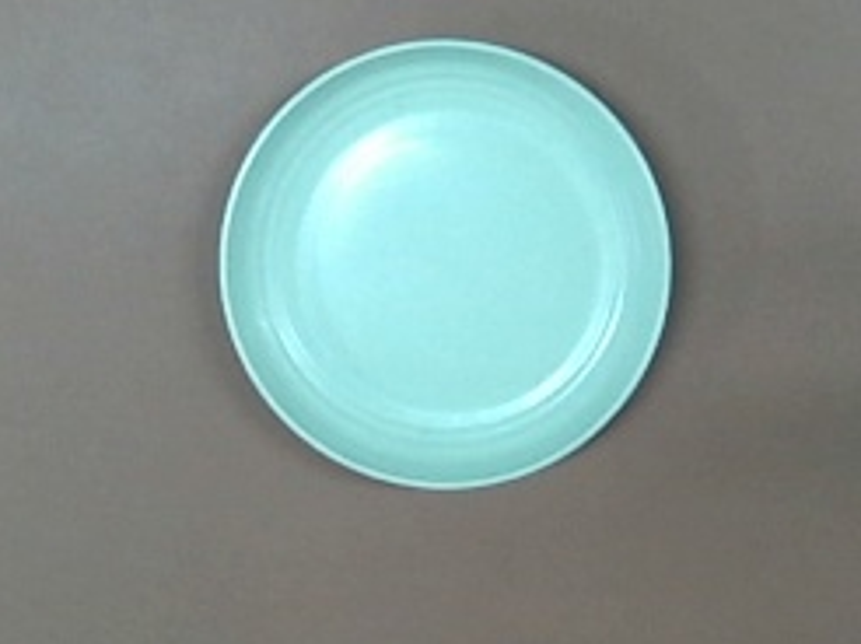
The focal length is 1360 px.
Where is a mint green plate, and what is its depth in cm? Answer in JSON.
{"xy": [446, 218], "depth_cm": 61.8}
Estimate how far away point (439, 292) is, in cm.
62.1
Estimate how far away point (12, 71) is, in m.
0.619
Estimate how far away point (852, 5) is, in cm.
60.4
